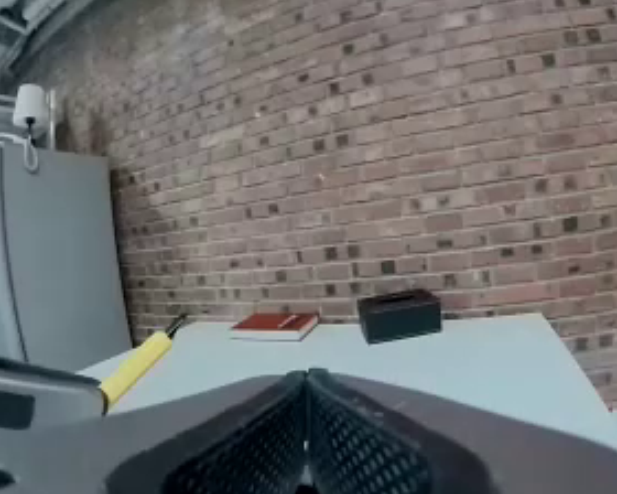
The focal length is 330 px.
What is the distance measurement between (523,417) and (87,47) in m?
2.26

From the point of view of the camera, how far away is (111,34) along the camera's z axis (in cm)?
133.6

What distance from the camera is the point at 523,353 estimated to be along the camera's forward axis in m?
0.62

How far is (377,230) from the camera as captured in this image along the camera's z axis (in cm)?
98.0

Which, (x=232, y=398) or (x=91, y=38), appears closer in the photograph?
(x=232, y=398)

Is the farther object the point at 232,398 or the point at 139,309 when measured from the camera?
the point at 139,309

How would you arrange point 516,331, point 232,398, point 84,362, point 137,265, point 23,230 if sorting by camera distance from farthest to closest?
1. point 137,265
2. point 84,362
3. point 23,230
4. point 516,331
5. point 232,398

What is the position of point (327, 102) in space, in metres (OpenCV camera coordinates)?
(0.059, -0.453, 0.982)

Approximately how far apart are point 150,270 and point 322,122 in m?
0.95

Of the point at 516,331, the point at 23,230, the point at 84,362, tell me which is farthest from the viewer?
the point at 84,362

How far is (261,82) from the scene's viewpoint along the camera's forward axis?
3.467 ft

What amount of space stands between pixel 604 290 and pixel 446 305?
46.1 cm

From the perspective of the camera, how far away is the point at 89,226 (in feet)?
4.07

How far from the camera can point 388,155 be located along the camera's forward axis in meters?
0.94

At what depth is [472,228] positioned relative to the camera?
2.876 ft

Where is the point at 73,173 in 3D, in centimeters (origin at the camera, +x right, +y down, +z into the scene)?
(-95.2, -27.6, 116.7)

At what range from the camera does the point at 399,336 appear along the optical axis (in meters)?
0.84

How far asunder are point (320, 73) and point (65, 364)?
142.4 centimetres

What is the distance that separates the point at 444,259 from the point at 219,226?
2.536 ft

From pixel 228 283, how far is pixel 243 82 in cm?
73.0

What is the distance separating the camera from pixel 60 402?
6.30 inches

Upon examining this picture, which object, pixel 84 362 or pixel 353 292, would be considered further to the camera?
pixel 84 362

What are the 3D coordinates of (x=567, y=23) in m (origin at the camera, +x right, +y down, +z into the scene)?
(0.746, -0.617, 0.672)
